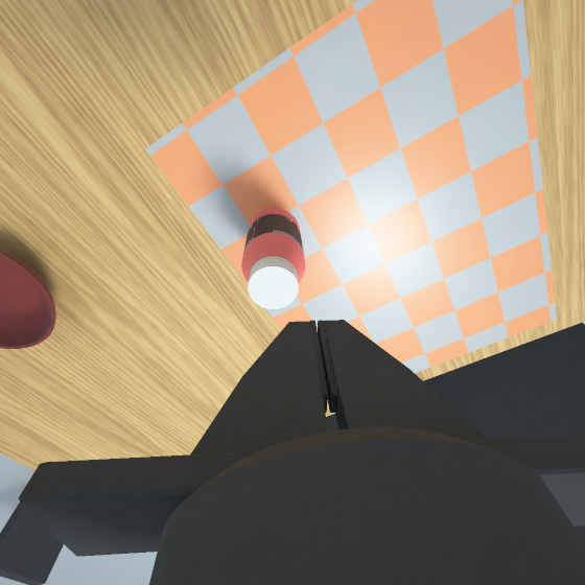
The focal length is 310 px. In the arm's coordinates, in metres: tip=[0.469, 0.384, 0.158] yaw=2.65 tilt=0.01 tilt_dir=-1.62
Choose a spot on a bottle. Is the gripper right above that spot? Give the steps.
Bottle: at (273, 258)
Going straight down, the gripper lands at: (292, 186)
Gap right in the picture ≈ -0.015 m
Gap up in the picture ≈ -0.022 m
Picture right, in the arm's axes = (cos(yaw), sin(yaw)) = (cos(2.65), sin(2.65)) = (-0.882, 0.472)
Picture up, in the arm's axes = (-sin(yaw), cos(yaw)) = (-0.472, -0.882)
Move = gap right · picture right + gap up · picture up = -0.015 · (-0.882, 0.472) + (-0.022) · (-0.472, -0.882) = (0.024, 0.012) m
Goal = tip + move = (0.469, 0.384) + (0.024, 0.012) = (0.493, 0.396) m
Length of the move = √(0.024² + 0.012²) = 0.027 m
Lined up (within 0.02 m)? 0.027 ≥ 0.02, so no
